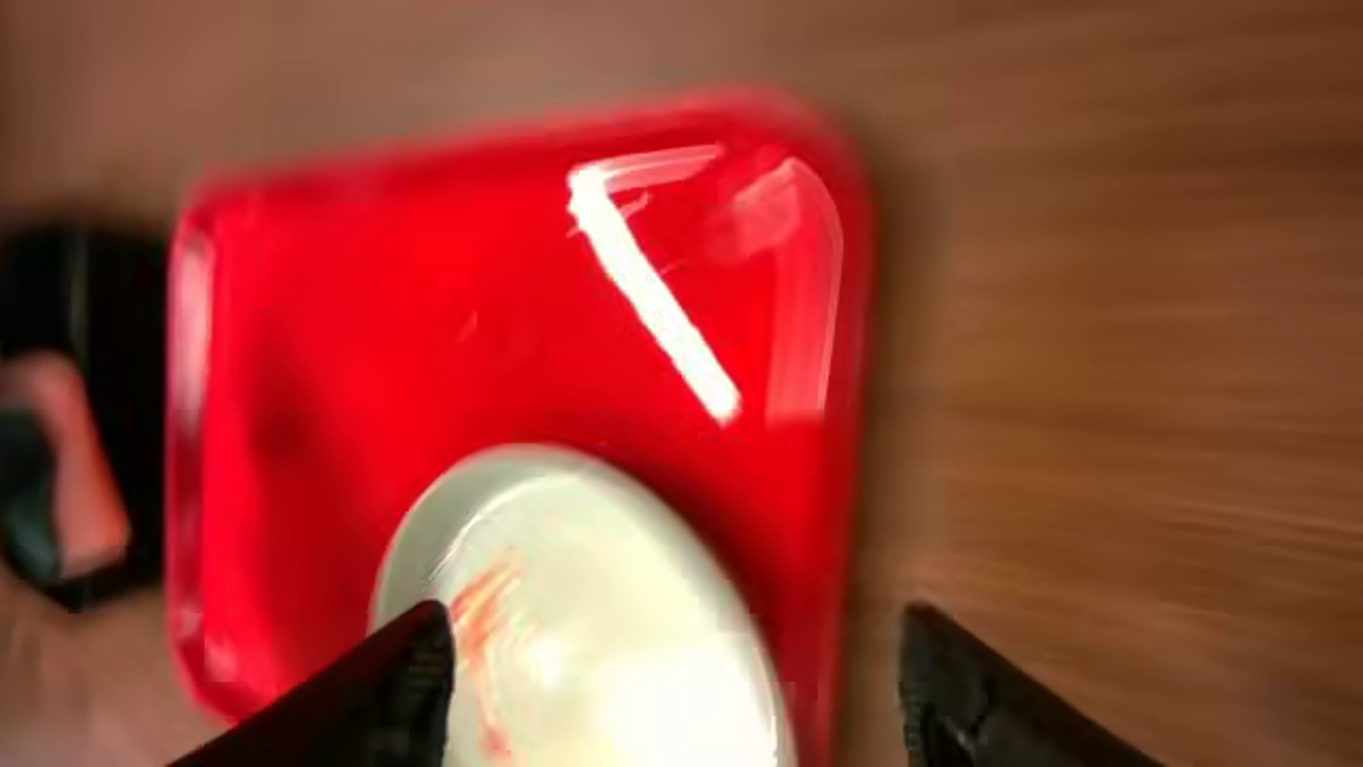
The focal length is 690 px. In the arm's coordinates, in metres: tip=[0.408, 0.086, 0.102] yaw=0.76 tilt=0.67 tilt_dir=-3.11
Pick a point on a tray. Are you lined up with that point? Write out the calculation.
Tray: pixel (384, 320)
Spot straight below the gripper: (886, 505)
Error right in the image ≈ -0.224 m
Error up in the image ≈ 0.061 m
Image right, in the arm's axes = (cos(yaw), sin(yaw)) = (cos(0.76), sin(0.76)) = (0.725, 0.689)
Image up, in the arm's axes = (-sin(yaw), cos(yaw)) = (-0.689, 0.725)
Move = error right · image right + error up · image up = -0.224 · (0.725, 0.689) + 0.061 · (-0.689, 0.725) = (-0.204, -0.110) m
Goal = tip + move = (0.408, 0.086) + (-0.204, -0.110) = (0.204, -0.024) m
Length of the move = √((-0.204)² + (-0.110)²) = 0.232 m
Lined up (within 0.02 m)? 0.232 ≥ 0.02, so no
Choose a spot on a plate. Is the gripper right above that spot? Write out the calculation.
Plate: pixel (576, 618)
Spot straight below the gripper: (886, 505)
Error right in the image ≈ -0.110 m
Error up in the image ≈ -0.052 m
Image right, in the arm's axes = (cos(yaw), sin(yaw)) = (cos(0.76), sin(0.76)) = (0.725, 0.689)
Image up, in the arm's axes = (-sin(yaw), cos(yaw)) = (-0.689, 0.725)
Move = error right · image right + error up · image up = -0.110 · (0.725, 0.689) + (-0.052) · (-0.689, 0.725) = (-0.044, -0.113) m
Goal = tip + move = (0.408, 0.086) + (-0.044, -0.113) = (0.364, -0.027) m
Length of the move = √((-0.044)² + (-0.113)²) = 0.121 m
Lined up (within 0.02 m)? 0.121 ≥ 0.02, so no
